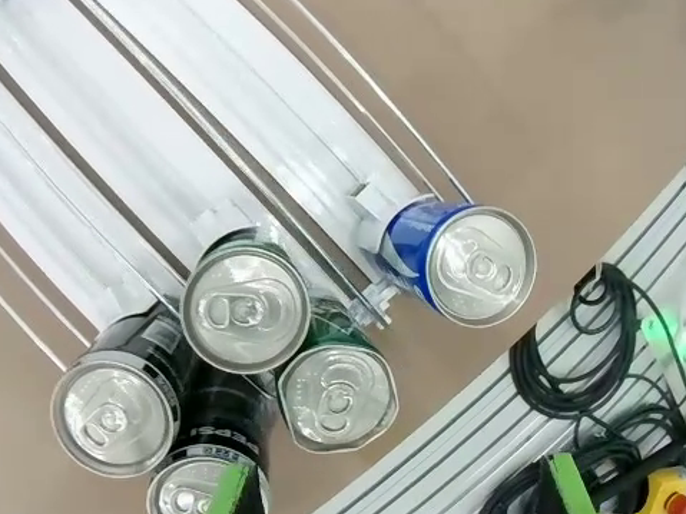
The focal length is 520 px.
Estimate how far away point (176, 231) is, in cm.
32.0
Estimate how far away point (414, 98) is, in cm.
32.8
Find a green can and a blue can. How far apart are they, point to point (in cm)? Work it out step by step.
Green can: pixel (338, 391), depth ≈ 21.3 cm
Blue can: pixel (466, 257), depth ≈ 20.9 cm
Offset across the image ≈ 7.7 cm
Depth offset = 21.3 - 20.9 = 0.4 cm
Distance = √(offset across the image² + depth offset²) = √(7.7² + 0.4²) = 7.7 cm
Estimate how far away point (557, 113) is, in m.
0.341
